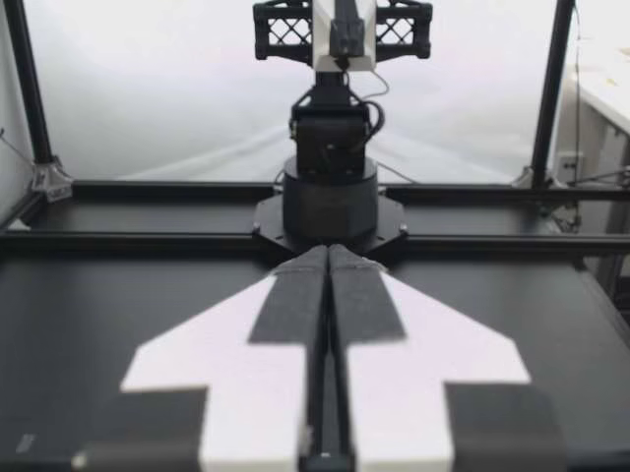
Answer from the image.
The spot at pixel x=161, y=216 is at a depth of 33 inches.
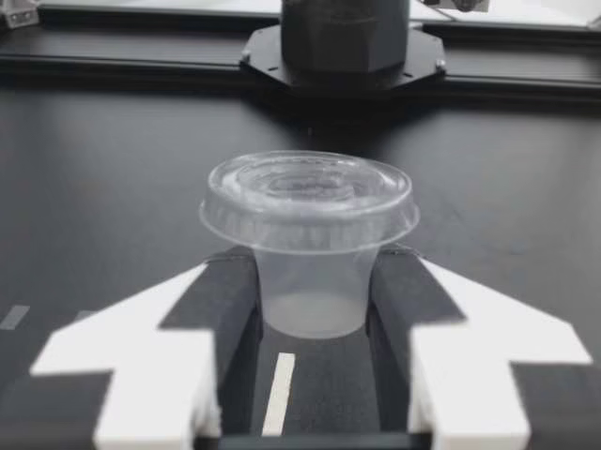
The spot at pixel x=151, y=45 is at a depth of 25 inches.
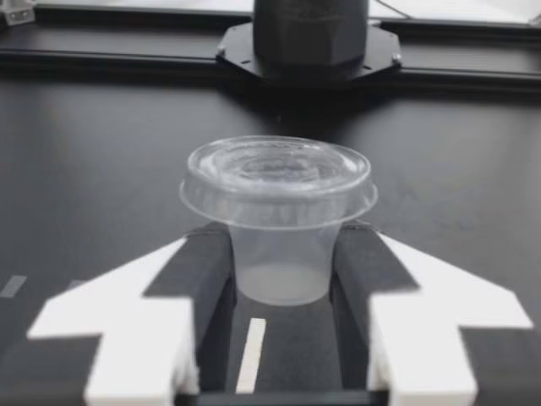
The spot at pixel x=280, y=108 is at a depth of 19 inches.
